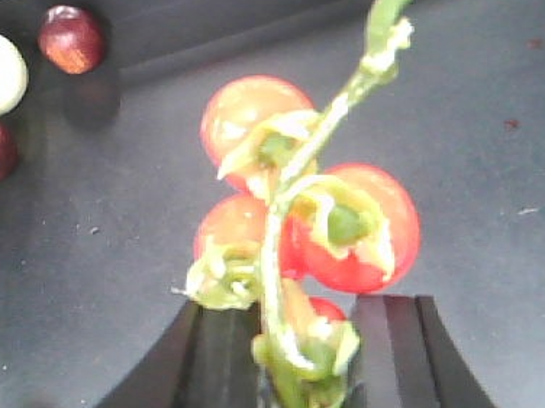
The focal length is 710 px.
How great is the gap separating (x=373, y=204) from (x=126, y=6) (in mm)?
665

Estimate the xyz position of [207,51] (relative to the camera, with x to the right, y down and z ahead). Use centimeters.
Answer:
(-6.4, -15.0, 70.0)

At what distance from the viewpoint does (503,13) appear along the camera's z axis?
645 mm

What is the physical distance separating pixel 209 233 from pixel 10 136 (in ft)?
1.883

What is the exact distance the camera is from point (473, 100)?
60.2 centimetres

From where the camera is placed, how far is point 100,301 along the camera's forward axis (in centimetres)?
58.0

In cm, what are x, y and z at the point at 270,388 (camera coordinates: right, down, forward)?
(0.0, 2.6, 10.2)

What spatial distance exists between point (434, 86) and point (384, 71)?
531 millimetres

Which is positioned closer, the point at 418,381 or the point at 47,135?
the point at 418,381

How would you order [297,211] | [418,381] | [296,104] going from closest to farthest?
[418,381], [297,211], [296,104]

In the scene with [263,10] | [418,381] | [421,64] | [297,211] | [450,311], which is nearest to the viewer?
[418,381]

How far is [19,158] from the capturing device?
677 mm

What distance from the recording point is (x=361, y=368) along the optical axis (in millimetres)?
100

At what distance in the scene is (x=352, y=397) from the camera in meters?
0.098

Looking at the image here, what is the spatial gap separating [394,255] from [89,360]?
1.529ft

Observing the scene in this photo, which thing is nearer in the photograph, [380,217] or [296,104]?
[380,217]

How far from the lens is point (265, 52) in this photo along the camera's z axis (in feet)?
2.239

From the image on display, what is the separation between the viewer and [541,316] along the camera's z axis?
1.622 ft

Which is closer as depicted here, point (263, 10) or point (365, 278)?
point (365, 278)

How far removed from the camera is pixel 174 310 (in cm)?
56.2

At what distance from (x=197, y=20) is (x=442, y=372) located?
66.6 cm

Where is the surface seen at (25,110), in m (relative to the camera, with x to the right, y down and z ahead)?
(-0.240, -0.091, 0.707)
